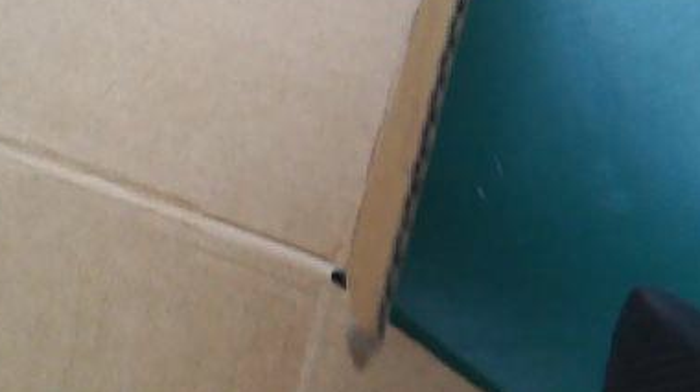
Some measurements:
How far past the fingertips, in the pointing direction, is the box near (72, 4)? Roughly is fine.
Something like 116 millimetres.
wrist camera vertical offset from the gripper axis to the box near (72, 4)
Roughly is fine.
About 18 millimetres up.
left shift needed to align gripper with the box near (72, 4)? (Y/N)
Y
